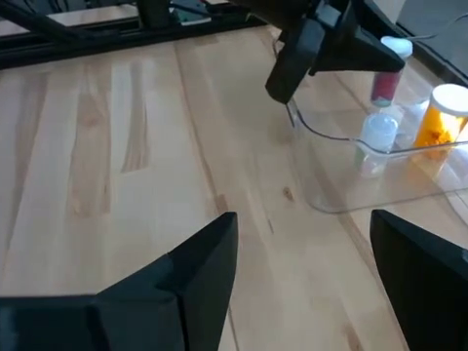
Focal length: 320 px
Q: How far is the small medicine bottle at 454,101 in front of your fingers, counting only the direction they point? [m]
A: 0.215 meters.
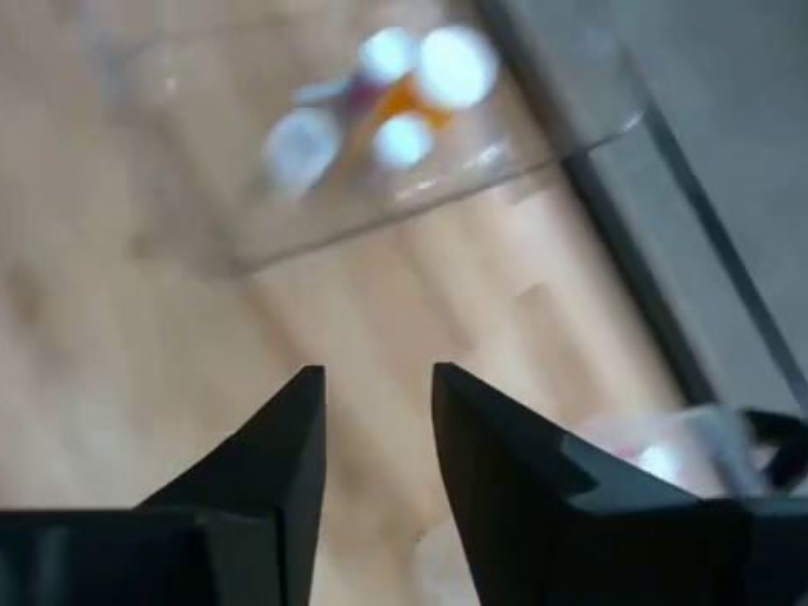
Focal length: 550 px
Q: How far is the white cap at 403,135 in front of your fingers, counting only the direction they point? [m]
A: 0.209 meters.
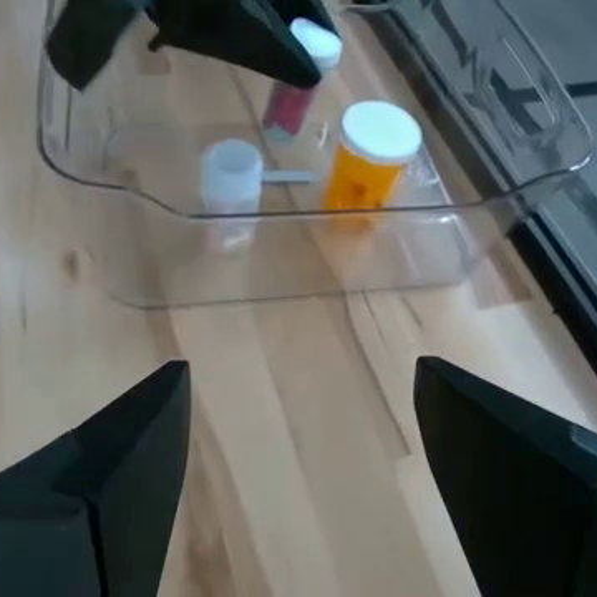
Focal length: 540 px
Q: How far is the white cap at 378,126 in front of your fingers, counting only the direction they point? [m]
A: 0.216 meters.
